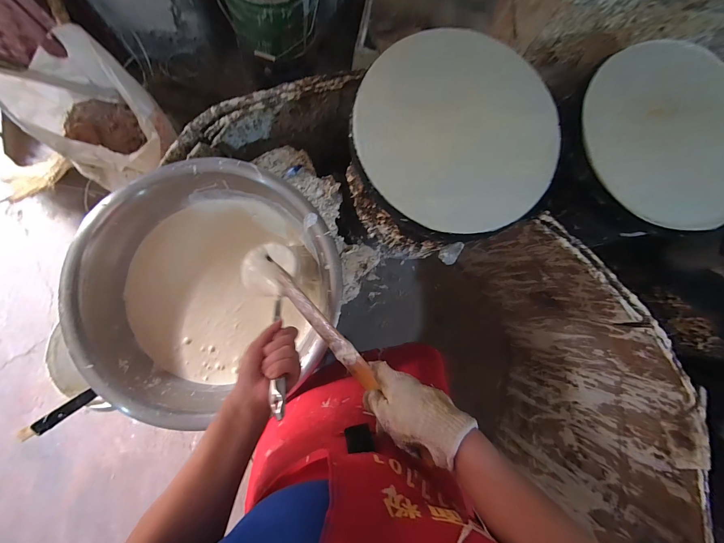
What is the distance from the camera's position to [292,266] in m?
0.57

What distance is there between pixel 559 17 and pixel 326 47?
1.10m

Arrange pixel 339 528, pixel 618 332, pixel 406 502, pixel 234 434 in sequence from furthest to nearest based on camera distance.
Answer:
pixel 618 332
pixel 234 434
pixel 406 502
pixel 339 528

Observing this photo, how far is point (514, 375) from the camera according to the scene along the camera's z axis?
1320 mm

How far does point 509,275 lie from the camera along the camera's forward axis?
1.10m

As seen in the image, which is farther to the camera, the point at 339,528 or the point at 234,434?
the point at 234,434

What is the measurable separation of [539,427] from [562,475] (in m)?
0.18

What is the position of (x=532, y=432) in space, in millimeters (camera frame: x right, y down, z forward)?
(655, 621, 1185)

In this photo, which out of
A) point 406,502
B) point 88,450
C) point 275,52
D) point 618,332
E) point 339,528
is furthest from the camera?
point 88,450

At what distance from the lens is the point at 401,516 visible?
10.44 inches

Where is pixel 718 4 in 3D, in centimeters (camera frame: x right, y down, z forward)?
(81.4, -60.9, 70.4)

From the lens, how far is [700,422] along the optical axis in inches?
25.11

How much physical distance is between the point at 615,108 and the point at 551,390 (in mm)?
918

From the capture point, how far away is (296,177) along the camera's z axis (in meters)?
0.79

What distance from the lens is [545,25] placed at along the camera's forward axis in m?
0.75

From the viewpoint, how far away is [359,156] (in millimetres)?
548

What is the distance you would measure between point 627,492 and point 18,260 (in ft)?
7.44

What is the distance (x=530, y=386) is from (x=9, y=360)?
2.08 meters

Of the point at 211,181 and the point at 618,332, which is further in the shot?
the point at 618,332

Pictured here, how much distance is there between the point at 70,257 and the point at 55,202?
108.5 cm

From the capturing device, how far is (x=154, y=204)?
2.145 ft

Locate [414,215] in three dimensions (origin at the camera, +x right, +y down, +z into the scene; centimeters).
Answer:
(9.3, -10.0, 54.8)

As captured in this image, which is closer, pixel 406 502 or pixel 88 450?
pixel 406 502
